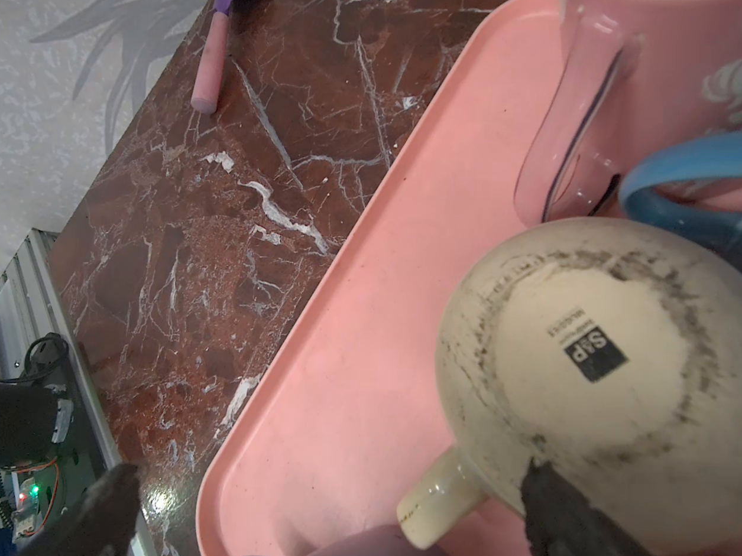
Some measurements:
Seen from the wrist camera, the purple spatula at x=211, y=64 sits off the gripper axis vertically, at 6.7 centimeters up.
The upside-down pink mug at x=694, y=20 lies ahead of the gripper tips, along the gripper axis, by 5.7 centimeters.
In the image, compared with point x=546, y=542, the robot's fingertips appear higher.
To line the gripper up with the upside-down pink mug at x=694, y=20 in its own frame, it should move 9.9 centimeters right and 9.2 centimeters up.
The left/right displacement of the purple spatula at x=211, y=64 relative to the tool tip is 11.2 centimeters left.
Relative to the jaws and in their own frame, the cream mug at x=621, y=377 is 7.7 centimeters right, 1.6 centimeters up and 1.6 centimeters forward.
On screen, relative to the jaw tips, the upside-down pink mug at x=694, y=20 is higher.
